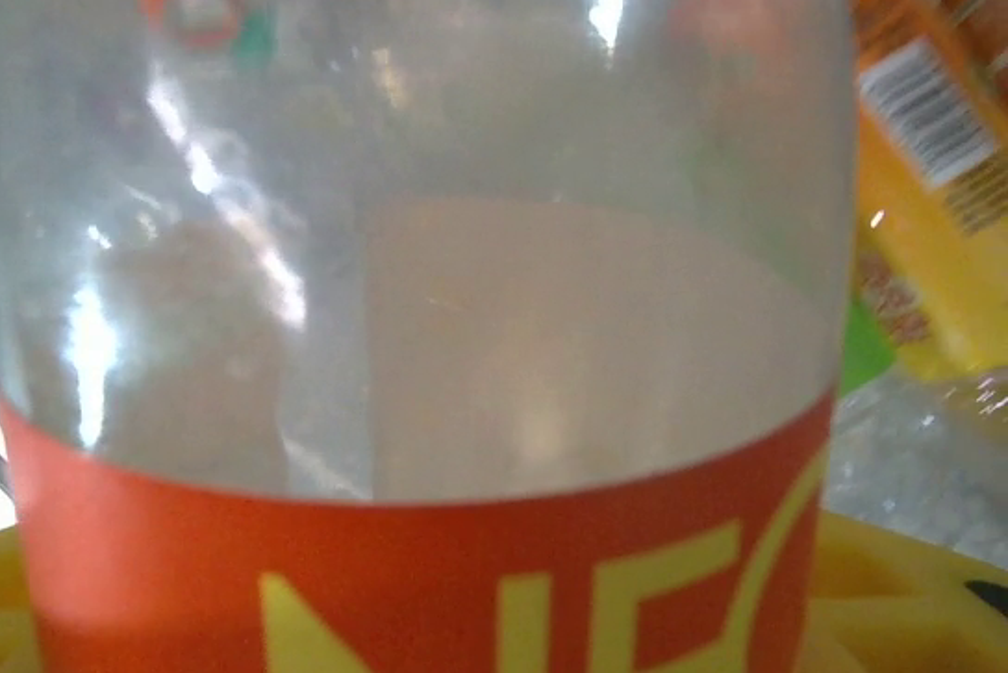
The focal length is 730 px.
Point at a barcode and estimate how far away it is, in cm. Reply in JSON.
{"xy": [923, 110], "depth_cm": 17.8}
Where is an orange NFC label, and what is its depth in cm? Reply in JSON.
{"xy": [330, 597], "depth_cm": 3.4}
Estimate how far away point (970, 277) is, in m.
0.17
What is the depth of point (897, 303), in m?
0.19
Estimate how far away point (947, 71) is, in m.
0.18
